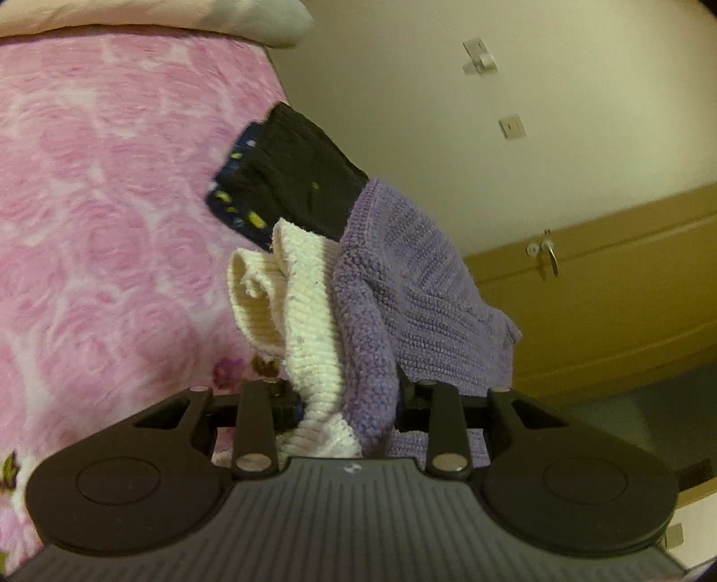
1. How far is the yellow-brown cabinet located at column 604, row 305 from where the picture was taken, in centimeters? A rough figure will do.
Approx. 102 cm.
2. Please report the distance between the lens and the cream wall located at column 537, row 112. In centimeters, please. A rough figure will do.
Approx. 106 cm.
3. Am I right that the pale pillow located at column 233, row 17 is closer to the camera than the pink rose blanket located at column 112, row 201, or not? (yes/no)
No.
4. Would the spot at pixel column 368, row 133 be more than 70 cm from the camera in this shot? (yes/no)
Yes.
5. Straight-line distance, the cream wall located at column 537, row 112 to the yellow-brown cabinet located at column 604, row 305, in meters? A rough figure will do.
Approx. 0.80 m.
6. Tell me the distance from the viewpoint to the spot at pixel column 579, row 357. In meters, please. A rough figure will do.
Approx. 1.11 m.
